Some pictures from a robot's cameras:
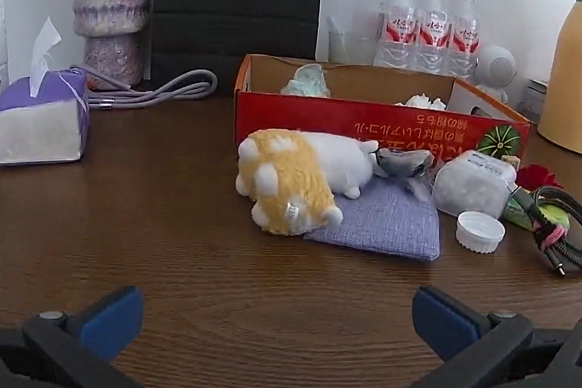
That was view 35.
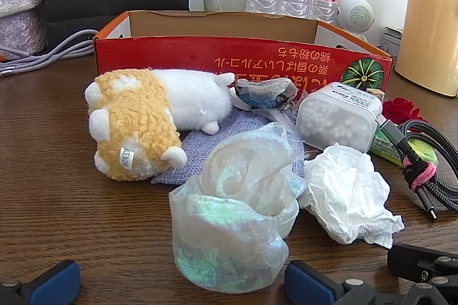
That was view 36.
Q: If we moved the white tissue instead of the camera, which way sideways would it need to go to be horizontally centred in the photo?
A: left
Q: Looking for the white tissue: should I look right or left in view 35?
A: left
